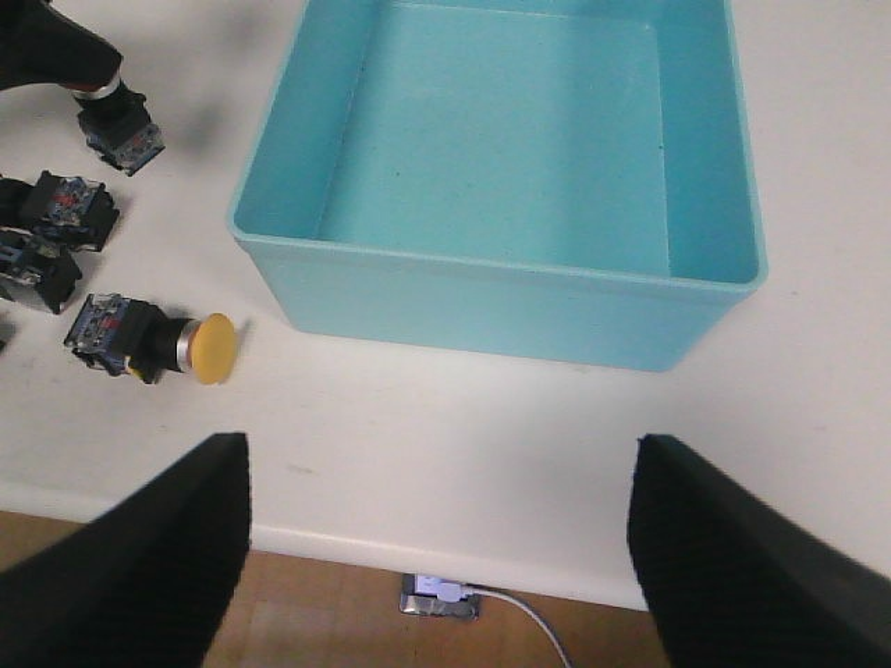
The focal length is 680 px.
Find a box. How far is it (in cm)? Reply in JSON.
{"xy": [508, 177], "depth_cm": 45.4}
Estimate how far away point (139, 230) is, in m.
0.435
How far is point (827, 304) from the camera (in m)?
0.412
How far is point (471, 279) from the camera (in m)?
0.313
